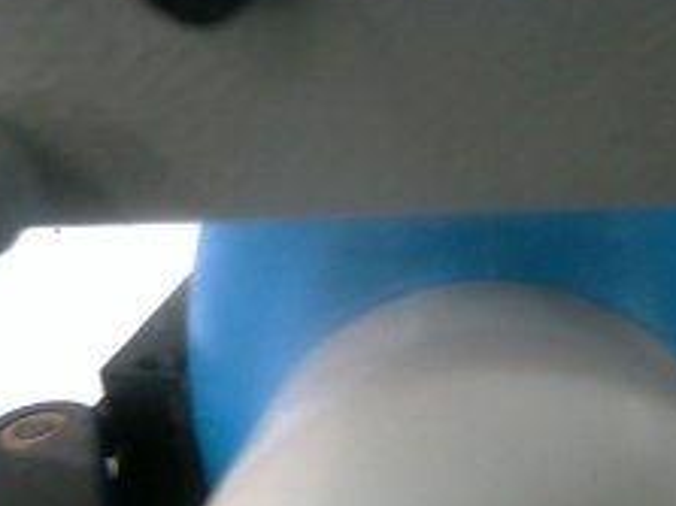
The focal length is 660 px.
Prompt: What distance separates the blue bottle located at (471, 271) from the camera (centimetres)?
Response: around 6.6 cm

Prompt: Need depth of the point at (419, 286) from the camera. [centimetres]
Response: around 6.7 cm

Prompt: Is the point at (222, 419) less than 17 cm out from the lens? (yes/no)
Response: yes

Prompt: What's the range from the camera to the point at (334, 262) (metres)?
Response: around 0.070 m

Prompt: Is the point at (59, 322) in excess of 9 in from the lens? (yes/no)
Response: yes

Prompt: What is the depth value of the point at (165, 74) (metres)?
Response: around 0.055 m

